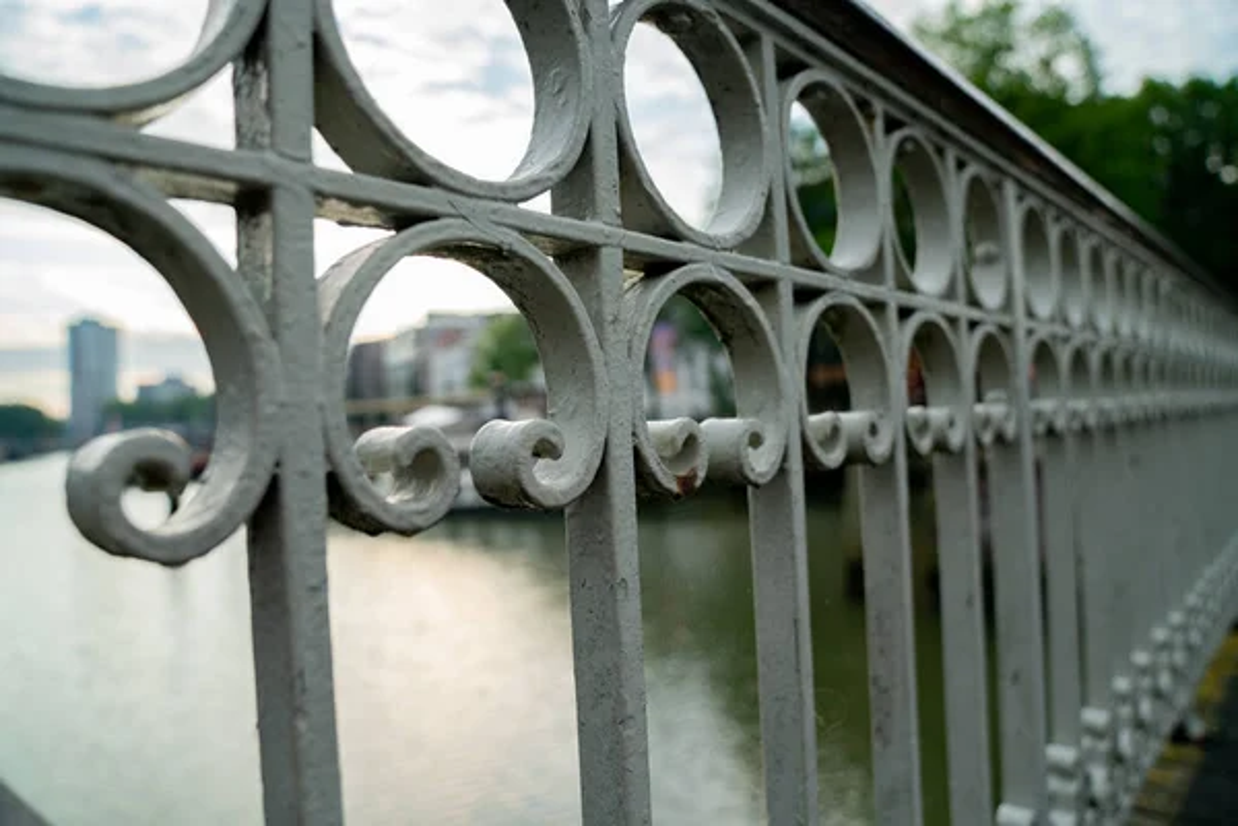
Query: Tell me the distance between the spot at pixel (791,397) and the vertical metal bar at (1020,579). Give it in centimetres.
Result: Straight line: 74 cm.
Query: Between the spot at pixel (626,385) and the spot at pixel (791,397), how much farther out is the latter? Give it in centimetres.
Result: Approximately 16 cm.
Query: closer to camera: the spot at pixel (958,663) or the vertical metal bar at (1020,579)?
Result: The spot at pixel (958,663), by the look of it.
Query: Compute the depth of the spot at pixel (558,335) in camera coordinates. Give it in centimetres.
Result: The depth is 102 cm.
